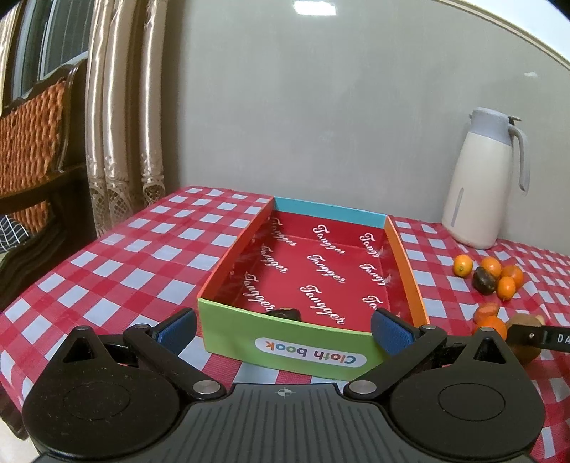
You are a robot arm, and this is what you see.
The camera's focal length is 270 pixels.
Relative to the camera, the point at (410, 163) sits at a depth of 51 centimeters.
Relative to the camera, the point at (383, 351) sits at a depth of 16 centimeters.
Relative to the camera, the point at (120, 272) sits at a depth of 28 centimeters.
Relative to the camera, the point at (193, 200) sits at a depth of 50 centimeters.
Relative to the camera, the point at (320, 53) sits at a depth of 45 centimeters.
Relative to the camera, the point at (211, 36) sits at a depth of 47 centimeters.
